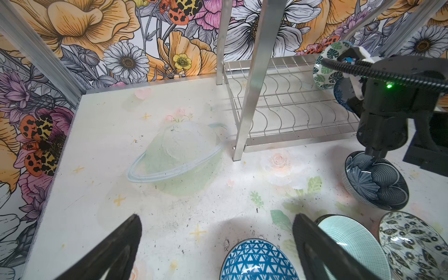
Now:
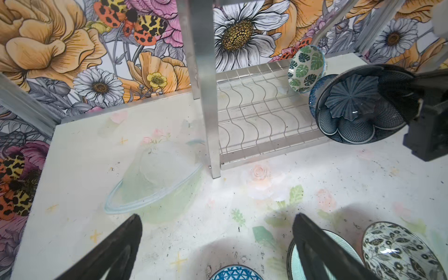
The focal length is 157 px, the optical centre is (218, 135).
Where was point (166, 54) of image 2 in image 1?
[195, 36]
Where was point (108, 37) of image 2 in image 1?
[144, 11]
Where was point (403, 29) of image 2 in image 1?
[434, 37]
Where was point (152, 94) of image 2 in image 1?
[175, 76]
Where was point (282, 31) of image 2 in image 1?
[311, 25]
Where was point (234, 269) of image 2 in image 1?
[256, 242]
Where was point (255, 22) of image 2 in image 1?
[287, 13]
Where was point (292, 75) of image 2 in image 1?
[318, 70]
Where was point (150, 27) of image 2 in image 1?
[185, 6]
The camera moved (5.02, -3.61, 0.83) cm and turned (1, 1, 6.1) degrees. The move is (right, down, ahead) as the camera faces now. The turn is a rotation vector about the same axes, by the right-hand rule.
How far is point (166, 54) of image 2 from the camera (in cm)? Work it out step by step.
In image 1: (195, 36)
Lens distortion: small, but non-square pixels can throw off triangulation
Depth by eye ≈ 47.2 cm
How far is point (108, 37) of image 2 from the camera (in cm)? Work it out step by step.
In image 1: (144, 11)
Lens distortion: small, but non-square pixels can throw off triangulation
Depth by eye ≈ 39.7 cm
